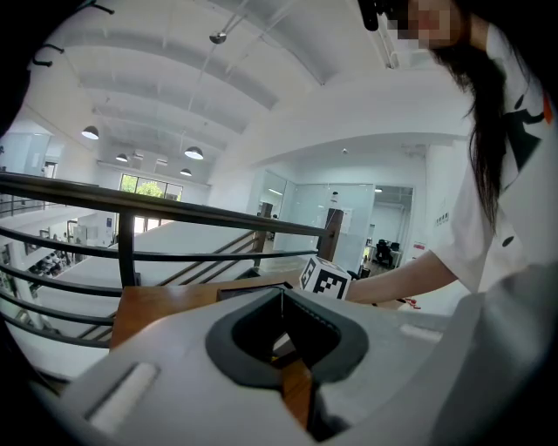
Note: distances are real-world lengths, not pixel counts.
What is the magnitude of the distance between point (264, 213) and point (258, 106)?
270.2cm

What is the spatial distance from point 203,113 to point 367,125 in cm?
383.2

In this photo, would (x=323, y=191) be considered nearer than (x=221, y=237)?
No

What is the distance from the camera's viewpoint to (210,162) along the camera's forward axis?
4981 mm

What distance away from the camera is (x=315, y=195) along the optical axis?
3.742 m

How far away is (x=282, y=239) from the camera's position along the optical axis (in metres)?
3.929

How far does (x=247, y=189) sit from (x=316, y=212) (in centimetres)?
200.7

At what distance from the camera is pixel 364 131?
116.9 cm

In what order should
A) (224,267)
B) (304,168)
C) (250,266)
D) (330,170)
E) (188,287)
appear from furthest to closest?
1. (304,168)
2. (330,170)
3. (250,266)
4. (224,267)
5. (188,287)

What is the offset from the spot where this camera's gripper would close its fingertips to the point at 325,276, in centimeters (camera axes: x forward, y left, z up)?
(8.5, -6.3, -3.1)

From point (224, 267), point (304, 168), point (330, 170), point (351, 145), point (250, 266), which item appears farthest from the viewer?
point (304, 168)

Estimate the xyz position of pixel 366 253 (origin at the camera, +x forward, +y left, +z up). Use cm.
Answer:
(514.9, -378.0, -130.7)

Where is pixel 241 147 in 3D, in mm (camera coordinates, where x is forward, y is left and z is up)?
(3272, 1080, 2109)

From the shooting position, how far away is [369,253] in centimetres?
510.6

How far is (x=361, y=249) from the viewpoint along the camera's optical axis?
9.141ft

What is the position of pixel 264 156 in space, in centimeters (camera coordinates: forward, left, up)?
(247.0, 32.9, 135.8)

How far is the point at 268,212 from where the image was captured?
7.901 ft

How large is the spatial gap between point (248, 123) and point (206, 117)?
1191 mm

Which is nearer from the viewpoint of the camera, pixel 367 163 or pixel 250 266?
pixel 250 266

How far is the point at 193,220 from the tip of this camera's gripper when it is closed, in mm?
496

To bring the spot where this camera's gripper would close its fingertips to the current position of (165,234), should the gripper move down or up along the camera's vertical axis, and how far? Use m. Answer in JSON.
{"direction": "down", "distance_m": 0.091}

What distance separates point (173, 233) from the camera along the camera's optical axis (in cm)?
145.9

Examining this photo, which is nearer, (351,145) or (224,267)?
(351,145)

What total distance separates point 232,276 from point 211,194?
4.155 meters

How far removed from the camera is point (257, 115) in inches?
113.73

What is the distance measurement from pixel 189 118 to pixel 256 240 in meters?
3.913

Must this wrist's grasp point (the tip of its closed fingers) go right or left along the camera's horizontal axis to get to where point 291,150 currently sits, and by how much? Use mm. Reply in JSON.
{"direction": "right", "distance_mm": 164}
